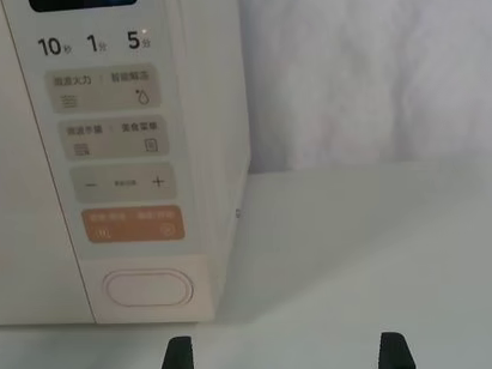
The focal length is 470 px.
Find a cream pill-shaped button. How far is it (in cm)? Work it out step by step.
Position in the image: (147, 288)
Edges: (105, 288), (193, 288)
Apparent size = 193 - 105 = 88 px
Real size ≈ 5.5 cm
Distance = focal length × real size / apparent size = 470 × 5.5 / 88 = 29.4 cm
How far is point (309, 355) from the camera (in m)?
0.289
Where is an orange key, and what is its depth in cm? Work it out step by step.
Position in the image: (134, 223)
Edges: (85, 226), (182, 222)
Apparent size = √((182 - 85)² + (226 - 222)²) = 97 px
Real size ≈ 5.7 cm
Distance = focal length × real size / apparent size = 470 × 5.7 / 97 = 27.6 cm
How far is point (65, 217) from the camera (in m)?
0.272
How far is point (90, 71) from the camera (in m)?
0.234
